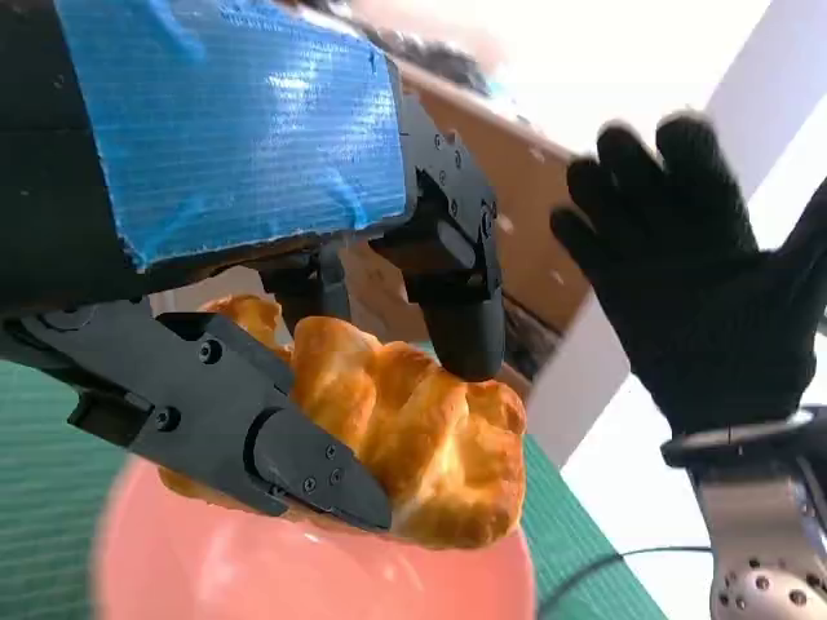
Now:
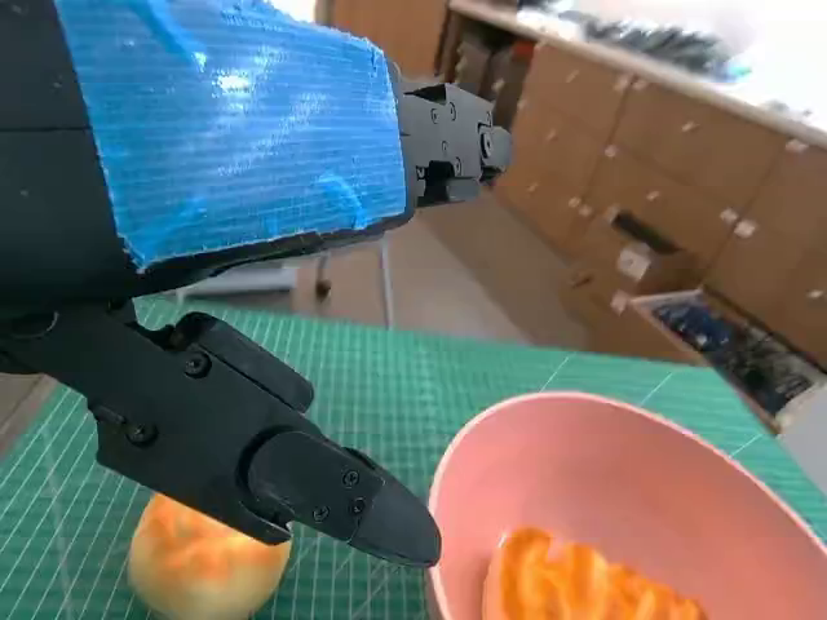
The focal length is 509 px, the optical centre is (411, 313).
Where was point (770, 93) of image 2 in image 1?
[517, 109]
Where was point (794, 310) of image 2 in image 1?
[544, 292]
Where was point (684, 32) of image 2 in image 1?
[448, 49]
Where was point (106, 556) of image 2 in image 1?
out of view
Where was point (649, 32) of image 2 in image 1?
[420, 46]
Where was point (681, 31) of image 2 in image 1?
[446, 48]
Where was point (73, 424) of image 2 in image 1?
out of view
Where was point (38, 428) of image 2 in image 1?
out of view
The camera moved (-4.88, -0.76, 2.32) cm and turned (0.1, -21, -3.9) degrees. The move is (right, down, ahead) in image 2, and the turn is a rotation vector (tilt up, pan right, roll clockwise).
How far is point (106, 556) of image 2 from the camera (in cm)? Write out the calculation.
Same point in image 1: out of view, so can't triangulate
Estimated depth ~ 25.5 cm
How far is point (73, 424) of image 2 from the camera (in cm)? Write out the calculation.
Same point in image 1: out of view, so can't triangulate
Estimated depth ~ 31.1 cm
